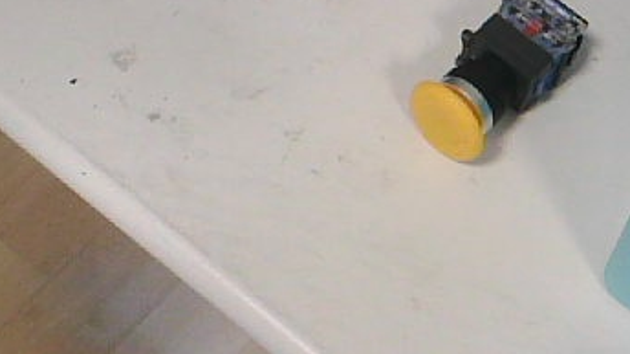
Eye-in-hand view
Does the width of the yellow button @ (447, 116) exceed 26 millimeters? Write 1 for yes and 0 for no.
1
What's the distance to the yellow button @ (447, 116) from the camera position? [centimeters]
About 37.0 centimeters.
